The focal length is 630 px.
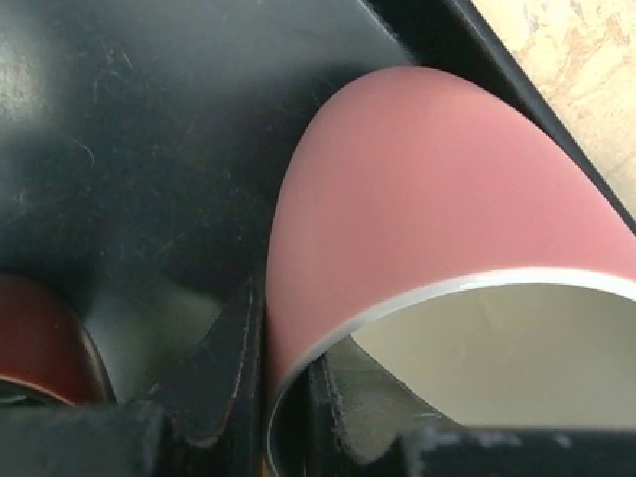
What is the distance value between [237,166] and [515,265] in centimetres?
12.0

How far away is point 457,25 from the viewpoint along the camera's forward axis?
7.25 inches

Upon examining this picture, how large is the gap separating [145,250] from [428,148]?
105mm

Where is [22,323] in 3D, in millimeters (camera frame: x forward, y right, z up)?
(129, -62, -18)

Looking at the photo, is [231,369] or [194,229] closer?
[231,369]

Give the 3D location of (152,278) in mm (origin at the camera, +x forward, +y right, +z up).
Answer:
(194, -52, -12)

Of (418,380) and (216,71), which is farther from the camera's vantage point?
(216,71)

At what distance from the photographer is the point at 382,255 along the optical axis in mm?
100

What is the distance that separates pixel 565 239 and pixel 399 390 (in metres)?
0.034

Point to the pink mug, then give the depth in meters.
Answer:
[447,187], 0.107 meters

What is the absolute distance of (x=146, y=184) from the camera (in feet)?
0.607

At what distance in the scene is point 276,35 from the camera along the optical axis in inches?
7.31

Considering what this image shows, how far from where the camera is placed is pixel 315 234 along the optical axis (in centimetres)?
11.7

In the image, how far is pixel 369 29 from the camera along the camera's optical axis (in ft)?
0.640

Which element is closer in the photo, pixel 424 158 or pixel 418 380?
pixel 424 158

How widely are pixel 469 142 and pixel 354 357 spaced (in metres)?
0.048

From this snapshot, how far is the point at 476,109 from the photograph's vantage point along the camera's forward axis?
0.444 feet

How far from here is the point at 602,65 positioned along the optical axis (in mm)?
232
